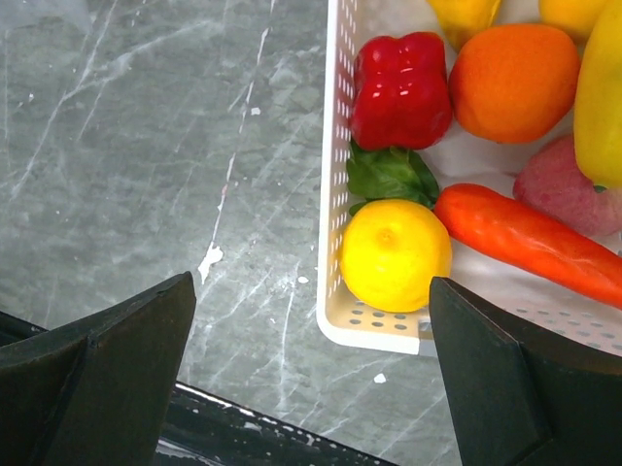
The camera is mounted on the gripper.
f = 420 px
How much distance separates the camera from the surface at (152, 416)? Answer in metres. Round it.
Roughly 0.12 m.
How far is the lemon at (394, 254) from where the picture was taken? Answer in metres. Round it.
Roughly 0.25 m.
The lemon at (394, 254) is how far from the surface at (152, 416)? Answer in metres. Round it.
Roughly 0.17 m.
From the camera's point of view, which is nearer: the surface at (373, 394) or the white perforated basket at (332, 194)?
The white perforated basket at (332, 194).
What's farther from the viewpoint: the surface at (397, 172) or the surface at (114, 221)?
The surface at (114, 221).
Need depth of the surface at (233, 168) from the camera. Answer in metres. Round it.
Roughly 0.35 m.
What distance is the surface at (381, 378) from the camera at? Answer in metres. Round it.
Roughly 0.36 m.
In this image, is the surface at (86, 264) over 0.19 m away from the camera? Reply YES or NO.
YES.
